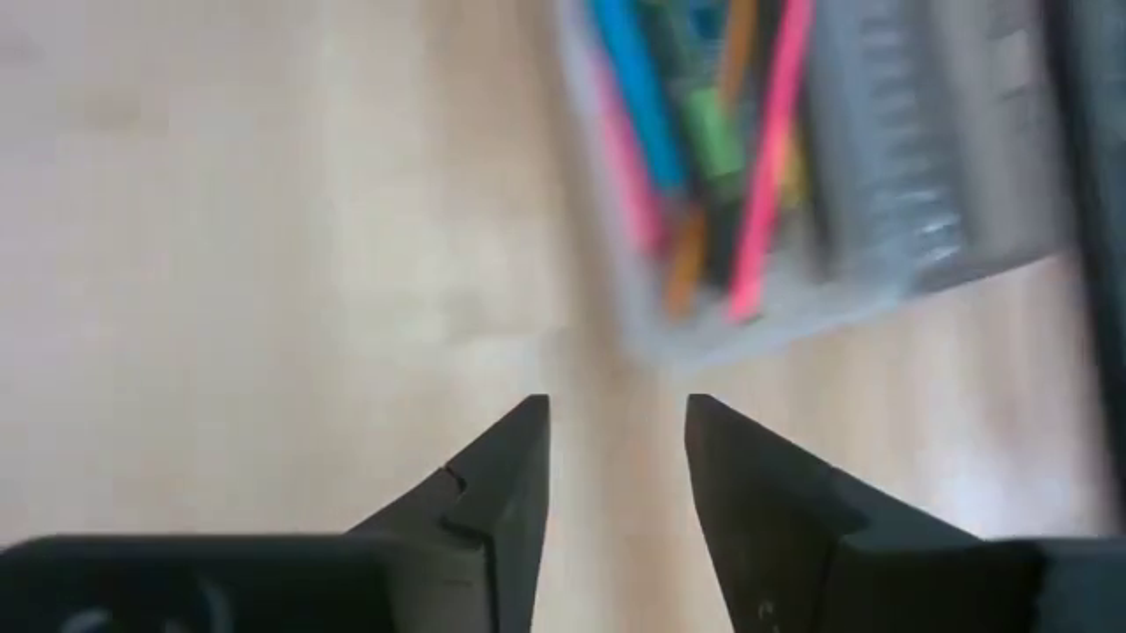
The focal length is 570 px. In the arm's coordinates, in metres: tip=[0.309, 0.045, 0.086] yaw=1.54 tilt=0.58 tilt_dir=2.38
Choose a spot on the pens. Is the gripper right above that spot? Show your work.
Pens: at (706, 143)
Going straight down, the gripper lands at: (477, 389)
Offset right in the image ~ 0.081 m
Offset up in the image ~ 0.094 m
Image right, in the arm's axes = (cos(yaw), sin(yaw)) = (cos(1.54), sin(1.54)) = (0.031, 1.000)
Image up, in the arm's axes = (-sin(yaw), cos(yaw)) = (-1.000, 0.031)
Move = offset right * image right + offset up * image up = 0.081 * (0.031, 1.000) + 0.094 * (-1.000, 0.031) = (-0.091, 0.084) m
Goal = tip + move = (0.309, 0.045) + (-0.091, 0.084) = (0.218, 0.129) m
Distance to move = sqrt((-0.091)**2 + 0.084**2) = 0.124 m
Lined up (within 0.02 m)? 0.124 >= 0.02, so no
